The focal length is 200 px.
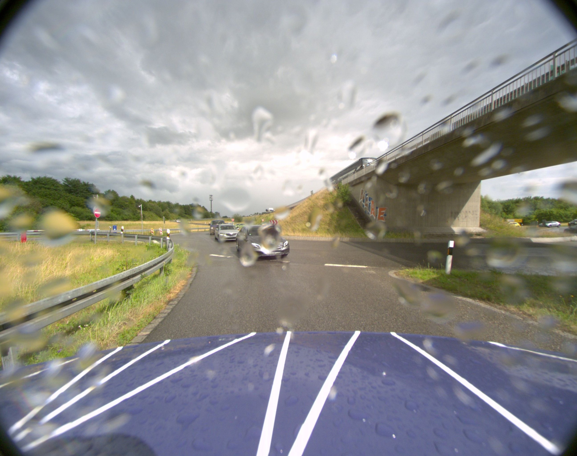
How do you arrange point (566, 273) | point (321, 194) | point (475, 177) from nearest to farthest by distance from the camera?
1. point (566, 273)
2. point (475, 177)
3. point (321, 194)

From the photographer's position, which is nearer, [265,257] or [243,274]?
[243,274]

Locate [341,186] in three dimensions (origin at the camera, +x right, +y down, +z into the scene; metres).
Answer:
(7.23, -6.00, 28.09)

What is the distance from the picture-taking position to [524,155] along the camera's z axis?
36.8 ft

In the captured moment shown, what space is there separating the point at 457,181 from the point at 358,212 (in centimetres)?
919

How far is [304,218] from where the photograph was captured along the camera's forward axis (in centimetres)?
2411

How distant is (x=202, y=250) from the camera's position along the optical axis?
1279 centimetres

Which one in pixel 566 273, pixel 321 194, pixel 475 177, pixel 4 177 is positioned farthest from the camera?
pixel 4 177

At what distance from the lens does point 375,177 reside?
2033 cm

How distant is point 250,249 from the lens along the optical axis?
8.56 meters

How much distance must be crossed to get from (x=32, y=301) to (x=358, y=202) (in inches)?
970

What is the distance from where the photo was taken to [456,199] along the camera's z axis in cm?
2083

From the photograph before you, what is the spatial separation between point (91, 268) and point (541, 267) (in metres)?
17.5

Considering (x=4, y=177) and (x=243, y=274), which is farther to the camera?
(x=4, y=177)

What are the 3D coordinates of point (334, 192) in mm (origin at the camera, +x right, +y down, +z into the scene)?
(5926, -5011, 26655)

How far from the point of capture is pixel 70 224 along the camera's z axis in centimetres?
3581

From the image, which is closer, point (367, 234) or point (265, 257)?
point (265, 257)

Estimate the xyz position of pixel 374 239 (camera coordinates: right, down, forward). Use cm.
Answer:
(642, 66, 1525)

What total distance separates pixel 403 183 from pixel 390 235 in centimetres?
525

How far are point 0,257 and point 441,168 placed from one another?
26.9 metres

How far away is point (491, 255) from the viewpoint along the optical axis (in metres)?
9.91

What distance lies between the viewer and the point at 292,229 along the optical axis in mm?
22912

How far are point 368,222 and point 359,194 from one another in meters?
4.49
